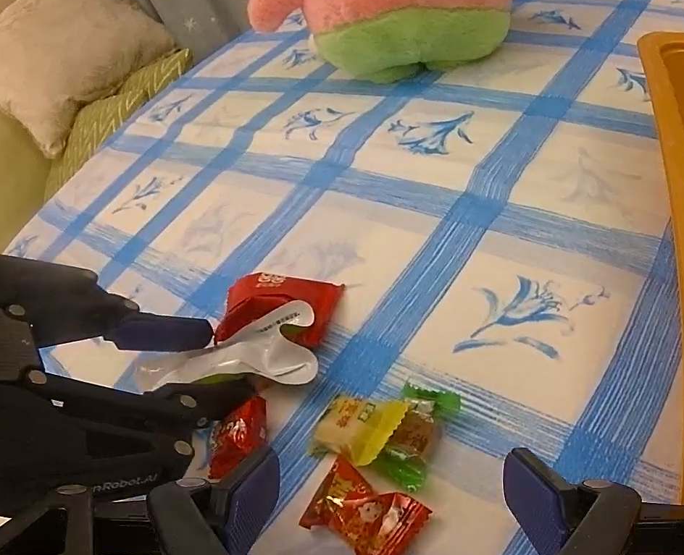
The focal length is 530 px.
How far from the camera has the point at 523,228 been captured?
0.273 m

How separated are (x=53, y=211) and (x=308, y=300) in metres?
0.395

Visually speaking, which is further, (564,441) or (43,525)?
(564,441)

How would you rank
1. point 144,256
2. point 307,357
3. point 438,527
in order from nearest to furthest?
point 438,527, point 307,357, point 144,256

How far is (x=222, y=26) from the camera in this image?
1.123m

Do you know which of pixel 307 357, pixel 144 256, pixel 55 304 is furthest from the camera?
pixel 144 256

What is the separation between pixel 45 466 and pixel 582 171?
294 millimetres

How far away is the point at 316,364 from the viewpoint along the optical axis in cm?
25.3

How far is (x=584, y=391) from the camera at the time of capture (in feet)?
0.661

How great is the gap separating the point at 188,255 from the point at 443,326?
0.644 feet

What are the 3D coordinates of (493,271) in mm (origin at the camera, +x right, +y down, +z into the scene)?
(74, -3, 261)

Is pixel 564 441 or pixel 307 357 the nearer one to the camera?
pixel 564 441

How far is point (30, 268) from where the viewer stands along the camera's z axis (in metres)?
0.220

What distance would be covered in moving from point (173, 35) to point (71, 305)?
117.9 centimetres

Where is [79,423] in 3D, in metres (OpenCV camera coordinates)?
(-0.089, 0.047, 0.163)

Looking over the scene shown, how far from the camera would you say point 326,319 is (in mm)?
272

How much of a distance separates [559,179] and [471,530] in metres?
0.199

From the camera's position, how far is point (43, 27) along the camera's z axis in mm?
1058

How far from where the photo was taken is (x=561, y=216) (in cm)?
26.9

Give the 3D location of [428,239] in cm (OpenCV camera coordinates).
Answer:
(4.6, -2.1, 29.2)

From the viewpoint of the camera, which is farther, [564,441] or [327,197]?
[327,197]

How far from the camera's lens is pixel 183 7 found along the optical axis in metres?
1.113

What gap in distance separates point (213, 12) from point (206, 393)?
1.116 m
